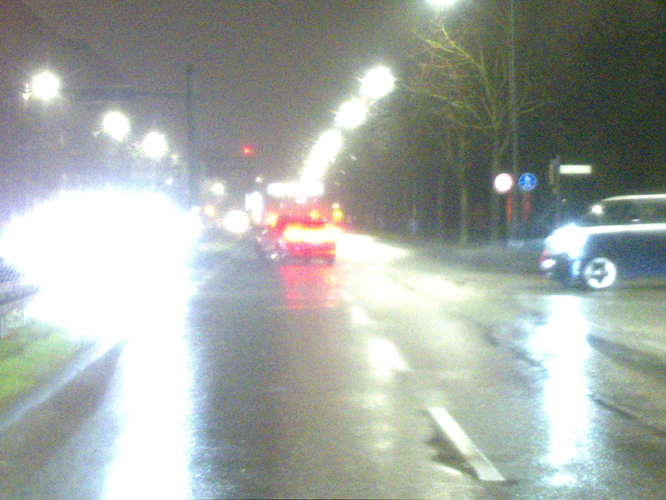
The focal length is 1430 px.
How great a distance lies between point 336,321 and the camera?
20.0m

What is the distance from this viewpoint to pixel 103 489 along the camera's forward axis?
8244 millimetres

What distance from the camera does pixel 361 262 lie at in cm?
4430

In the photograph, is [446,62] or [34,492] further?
[446,62]

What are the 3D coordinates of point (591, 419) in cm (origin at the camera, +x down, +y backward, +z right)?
(131, -1117, 202)

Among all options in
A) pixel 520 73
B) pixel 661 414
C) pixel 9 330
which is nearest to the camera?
pixel 661 414

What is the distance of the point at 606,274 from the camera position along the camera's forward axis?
2789 cm

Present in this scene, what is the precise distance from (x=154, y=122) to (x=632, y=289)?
18158mm

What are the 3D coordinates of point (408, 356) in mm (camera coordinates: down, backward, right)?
(1172, -15774, 838)

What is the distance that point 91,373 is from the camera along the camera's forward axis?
13987 millimetres

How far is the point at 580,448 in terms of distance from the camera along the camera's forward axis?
980cm

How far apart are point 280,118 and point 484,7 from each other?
1663 centimetres

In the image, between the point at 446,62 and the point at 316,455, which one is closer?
the point at 316,455

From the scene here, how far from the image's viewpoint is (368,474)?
8.88m

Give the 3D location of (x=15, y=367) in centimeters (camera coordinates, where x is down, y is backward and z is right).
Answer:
(102, -1242, -278)

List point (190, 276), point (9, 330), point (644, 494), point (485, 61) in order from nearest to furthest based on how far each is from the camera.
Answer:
point (644, 494) → point (9, 330) → point (190, 276) → point (485, 61)

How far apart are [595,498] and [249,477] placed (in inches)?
81.7

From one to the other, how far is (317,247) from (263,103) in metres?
4.91

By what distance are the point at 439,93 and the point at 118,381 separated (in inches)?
1776

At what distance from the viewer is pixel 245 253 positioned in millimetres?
42304

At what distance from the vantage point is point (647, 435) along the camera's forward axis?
10.2m

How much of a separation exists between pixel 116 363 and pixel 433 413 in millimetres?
4506
